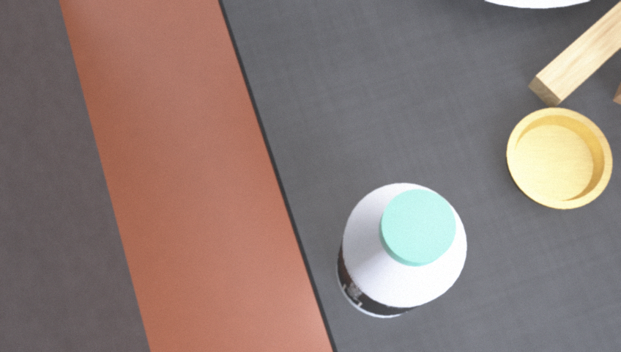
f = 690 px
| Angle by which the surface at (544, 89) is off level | 89° |
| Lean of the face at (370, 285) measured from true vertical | 28° |
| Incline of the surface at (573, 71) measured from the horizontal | 0° |
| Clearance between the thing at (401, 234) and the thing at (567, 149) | 2.6 inches |
